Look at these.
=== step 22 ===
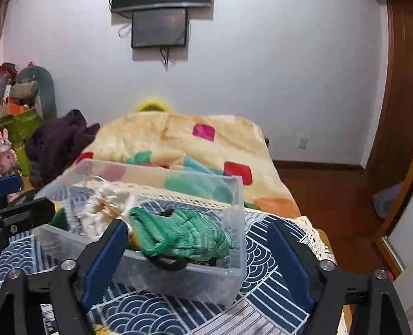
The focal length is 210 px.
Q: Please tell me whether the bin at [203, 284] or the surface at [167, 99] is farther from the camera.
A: The surface at [167, 99] sits farther back.
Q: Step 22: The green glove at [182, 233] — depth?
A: Approximately 17 cm.
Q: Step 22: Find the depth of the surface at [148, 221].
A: About 17 cm.
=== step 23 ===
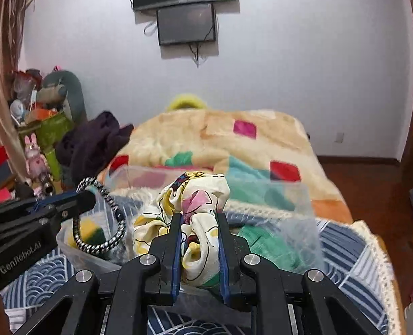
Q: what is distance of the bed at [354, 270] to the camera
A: Maybe 17 cm.
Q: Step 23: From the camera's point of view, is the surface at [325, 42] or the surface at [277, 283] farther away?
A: The surface at [325, 42] is further.
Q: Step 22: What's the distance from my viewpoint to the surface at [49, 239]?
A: Looks like 17 cm.
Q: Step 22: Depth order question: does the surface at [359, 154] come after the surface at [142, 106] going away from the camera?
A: yes
